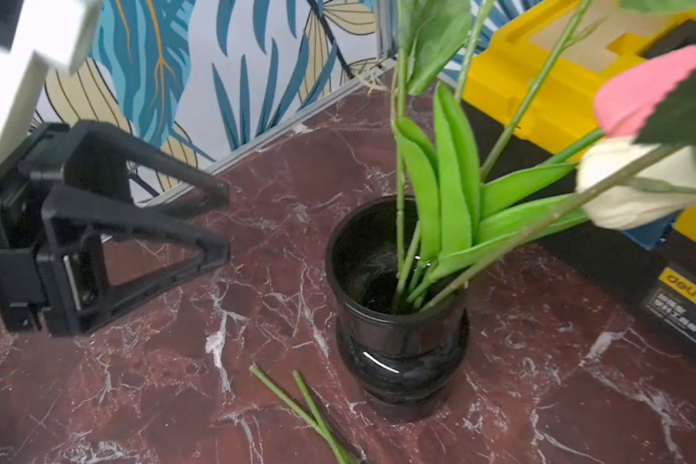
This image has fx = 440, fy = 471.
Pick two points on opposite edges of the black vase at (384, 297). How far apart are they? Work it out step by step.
Actual span ≈ 14.7 cm
Opposite edges: (338, 225), (445, 392)
Span in the image = √((445 - 338)² + (392 - 225)²) = 198 px
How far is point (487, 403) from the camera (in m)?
0.396
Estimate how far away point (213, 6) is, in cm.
56.5
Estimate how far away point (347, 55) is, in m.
0.737
